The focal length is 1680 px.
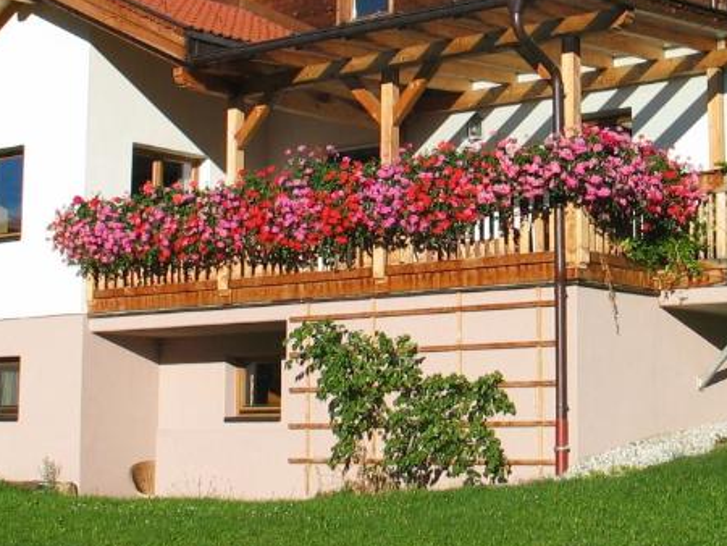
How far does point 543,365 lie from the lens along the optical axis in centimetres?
1629

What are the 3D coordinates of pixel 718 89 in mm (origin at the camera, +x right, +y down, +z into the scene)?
(3980, -2057, 18650)

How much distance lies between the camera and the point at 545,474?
16.2m

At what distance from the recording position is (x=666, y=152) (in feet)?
56.8

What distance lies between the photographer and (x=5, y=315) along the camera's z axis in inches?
845

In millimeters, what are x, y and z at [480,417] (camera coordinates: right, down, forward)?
(1140, 1402, 16348)

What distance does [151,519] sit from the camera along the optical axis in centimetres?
1442

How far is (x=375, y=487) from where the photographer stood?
1703cm

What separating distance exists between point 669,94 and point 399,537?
28.3ft

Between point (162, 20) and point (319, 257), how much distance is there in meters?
3.57

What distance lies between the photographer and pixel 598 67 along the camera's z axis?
19529mm

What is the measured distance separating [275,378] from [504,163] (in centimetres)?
516

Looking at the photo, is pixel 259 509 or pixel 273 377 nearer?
pixel 259 509

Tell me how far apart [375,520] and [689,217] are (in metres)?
5.90

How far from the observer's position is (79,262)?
20.4 metres

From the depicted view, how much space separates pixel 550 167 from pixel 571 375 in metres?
2.03

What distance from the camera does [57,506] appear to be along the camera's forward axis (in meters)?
16.1

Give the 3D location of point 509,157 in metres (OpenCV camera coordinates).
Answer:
(1.45, -1.15, 16.63)

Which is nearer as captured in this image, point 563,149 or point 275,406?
point 563,149

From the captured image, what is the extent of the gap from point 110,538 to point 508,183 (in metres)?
5.58
